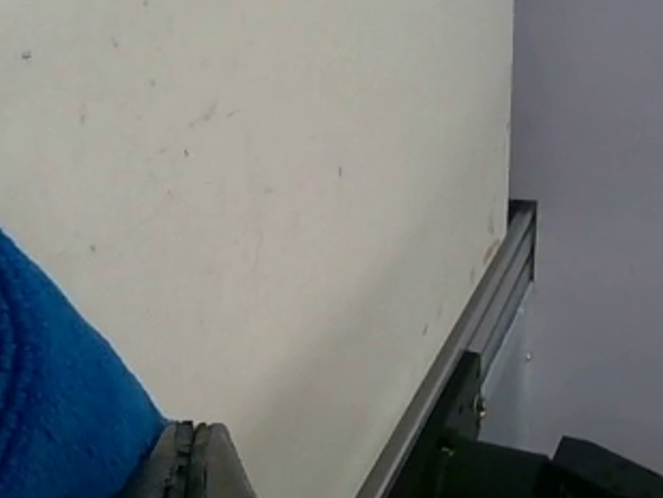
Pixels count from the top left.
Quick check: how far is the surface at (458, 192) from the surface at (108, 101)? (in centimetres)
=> 33.3 centimetres
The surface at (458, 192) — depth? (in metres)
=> 0.505 metres
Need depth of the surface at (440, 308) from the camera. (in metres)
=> 0.502 metres
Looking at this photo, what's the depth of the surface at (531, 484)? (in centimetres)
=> 45.2 centimetres
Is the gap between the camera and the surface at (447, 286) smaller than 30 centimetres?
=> no
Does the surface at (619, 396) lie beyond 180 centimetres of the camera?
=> no
